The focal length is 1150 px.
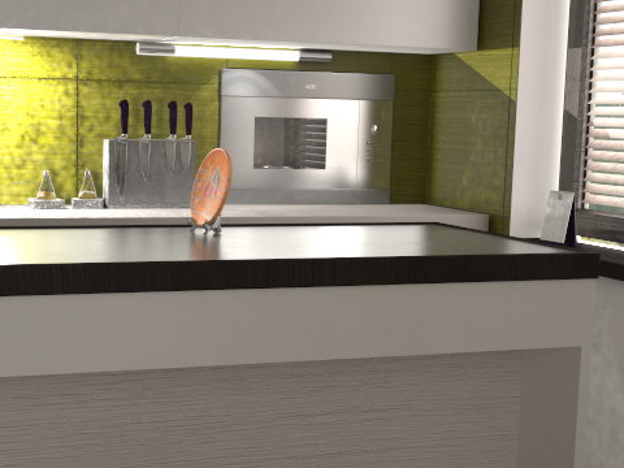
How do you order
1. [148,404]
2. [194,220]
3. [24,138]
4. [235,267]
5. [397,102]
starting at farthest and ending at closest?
[397,102] → [24,138] → [194,220] → [148,404] → [235,267]

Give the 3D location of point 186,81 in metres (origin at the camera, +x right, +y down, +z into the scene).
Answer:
(-0.43, -0.52, 3.91)

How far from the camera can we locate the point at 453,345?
2315 mm

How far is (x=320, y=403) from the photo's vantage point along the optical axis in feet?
8.00

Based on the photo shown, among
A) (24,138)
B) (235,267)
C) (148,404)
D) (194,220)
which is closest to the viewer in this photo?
(235,267)

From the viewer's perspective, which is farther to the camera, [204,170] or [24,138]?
[24,138]

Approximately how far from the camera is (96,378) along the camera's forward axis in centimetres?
223

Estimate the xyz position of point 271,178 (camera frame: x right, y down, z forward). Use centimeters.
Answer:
(-15, -19, 406)

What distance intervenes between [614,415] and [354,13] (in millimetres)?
1487

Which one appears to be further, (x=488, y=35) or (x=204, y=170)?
(x=488, y=35)

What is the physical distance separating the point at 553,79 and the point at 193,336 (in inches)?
83.9

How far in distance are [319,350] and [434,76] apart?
2.26 meters

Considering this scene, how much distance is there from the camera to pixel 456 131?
4.13 m

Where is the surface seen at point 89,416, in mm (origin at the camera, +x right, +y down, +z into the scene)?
(-438, 359, 2234)

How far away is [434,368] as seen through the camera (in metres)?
2.54

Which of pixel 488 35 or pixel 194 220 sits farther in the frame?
pixel 488 35

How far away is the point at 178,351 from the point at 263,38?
1.78m

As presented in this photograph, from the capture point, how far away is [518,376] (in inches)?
104

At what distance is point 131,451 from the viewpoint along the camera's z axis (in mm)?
2279

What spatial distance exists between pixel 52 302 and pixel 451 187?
240 centimetres

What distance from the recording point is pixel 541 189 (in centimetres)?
387

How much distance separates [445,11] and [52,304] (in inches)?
90.4

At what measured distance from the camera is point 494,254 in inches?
92.2
